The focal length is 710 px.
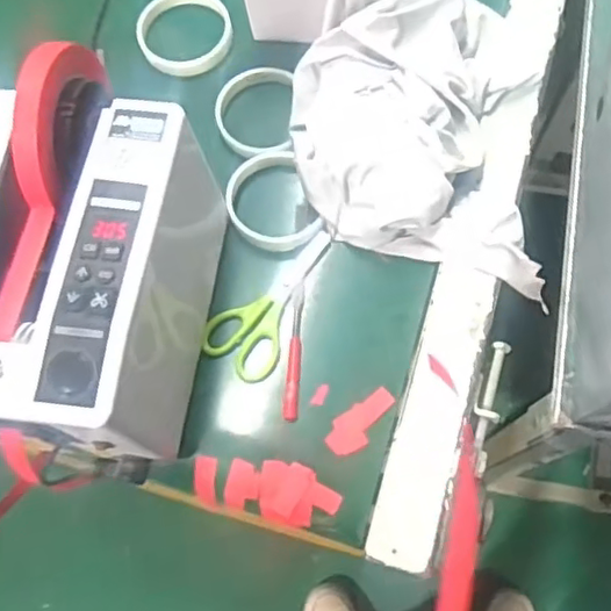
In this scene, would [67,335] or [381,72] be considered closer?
[67,335]

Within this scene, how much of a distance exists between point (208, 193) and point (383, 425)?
0.222 m

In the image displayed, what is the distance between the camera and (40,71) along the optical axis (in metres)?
0.445

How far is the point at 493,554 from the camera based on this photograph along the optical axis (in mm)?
1148

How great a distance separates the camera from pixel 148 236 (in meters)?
0.435

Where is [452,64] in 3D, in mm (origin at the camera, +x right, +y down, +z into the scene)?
(119, -195, 559)

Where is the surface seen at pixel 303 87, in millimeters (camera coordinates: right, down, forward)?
(-1, -182, 589)

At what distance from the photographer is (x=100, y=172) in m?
0.451

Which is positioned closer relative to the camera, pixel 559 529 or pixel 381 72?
pixel 381 72

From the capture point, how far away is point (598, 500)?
1.064m

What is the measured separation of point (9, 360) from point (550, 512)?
38.74 inches

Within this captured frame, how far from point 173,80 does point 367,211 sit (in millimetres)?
230

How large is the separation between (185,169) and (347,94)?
0.449 feet

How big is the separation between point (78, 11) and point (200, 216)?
0.875ft

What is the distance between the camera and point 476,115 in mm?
581

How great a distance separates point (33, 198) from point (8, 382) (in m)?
0.118

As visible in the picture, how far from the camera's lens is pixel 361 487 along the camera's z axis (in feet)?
1.685

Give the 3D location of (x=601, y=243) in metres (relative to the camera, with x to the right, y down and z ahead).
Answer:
(0.212, -0.045, 0.494)

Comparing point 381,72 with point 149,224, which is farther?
point 381,72

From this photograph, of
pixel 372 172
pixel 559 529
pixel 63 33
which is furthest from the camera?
pixel 559 529

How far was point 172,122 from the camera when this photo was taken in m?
0.458

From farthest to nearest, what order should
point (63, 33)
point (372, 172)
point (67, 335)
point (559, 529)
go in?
point (559, 529)
point (63, 33)
point (372, 172)
point (67, 335)

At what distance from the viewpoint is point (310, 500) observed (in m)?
0.517
